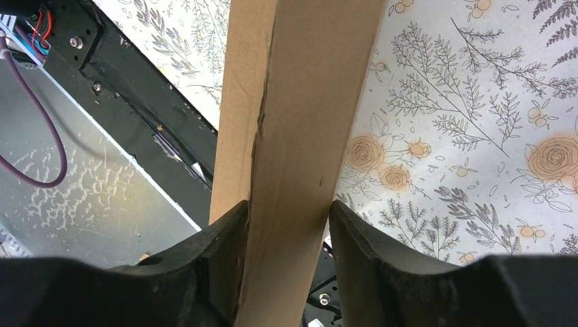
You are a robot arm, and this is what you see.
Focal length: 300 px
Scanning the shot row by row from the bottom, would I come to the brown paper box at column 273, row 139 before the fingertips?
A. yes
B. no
B
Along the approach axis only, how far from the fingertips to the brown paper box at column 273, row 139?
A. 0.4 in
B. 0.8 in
A
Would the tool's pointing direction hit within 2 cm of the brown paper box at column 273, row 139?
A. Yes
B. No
B
